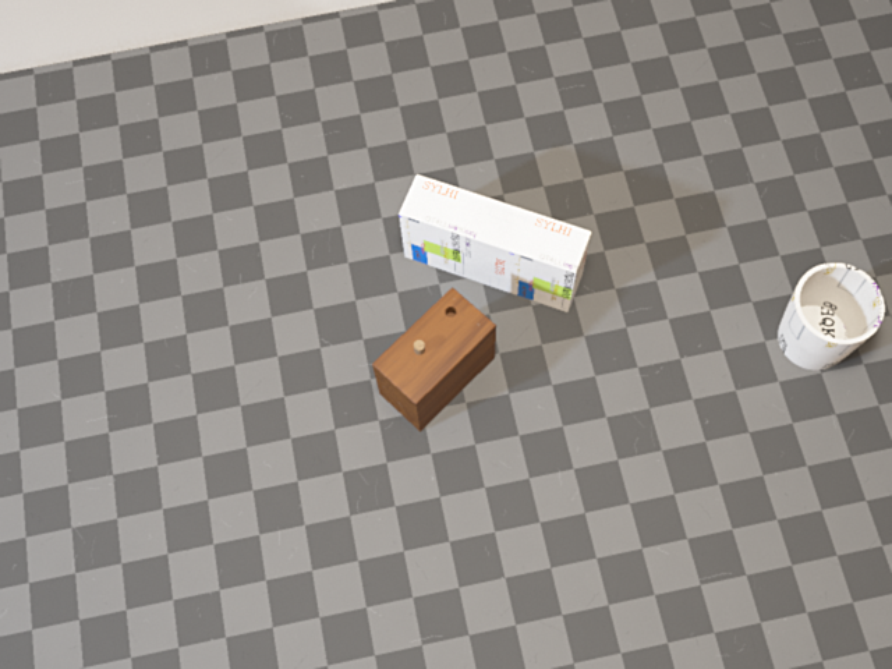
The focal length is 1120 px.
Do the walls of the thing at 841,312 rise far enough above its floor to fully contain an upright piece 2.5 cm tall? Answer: Yes
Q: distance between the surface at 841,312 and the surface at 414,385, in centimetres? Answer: 30.0 cm
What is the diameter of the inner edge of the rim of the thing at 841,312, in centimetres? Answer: 5.1 cm
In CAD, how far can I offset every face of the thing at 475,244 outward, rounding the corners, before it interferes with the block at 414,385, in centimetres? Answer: 3.4 cm
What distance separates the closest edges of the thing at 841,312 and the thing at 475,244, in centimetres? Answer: 13.6 cm
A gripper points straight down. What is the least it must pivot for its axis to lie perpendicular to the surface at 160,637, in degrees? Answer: 0 degrees
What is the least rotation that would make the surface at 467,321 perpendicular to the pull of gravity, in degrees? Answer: 0 degrees
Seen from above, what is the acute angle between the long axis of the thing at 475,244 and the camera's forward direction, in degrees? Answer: 65 degrees
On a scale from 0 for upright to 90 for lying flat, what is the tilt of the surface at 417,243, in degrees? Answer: 0 degrees
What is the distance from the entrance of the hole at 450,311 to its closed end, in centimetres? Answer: 1.0 cm
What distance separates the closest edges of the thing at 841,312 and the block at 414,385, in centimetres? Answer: 19.1 cm
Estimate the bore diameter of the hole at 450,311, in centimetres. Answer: 0.7 cm
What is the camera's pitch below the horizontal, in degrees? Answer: 68 degrees
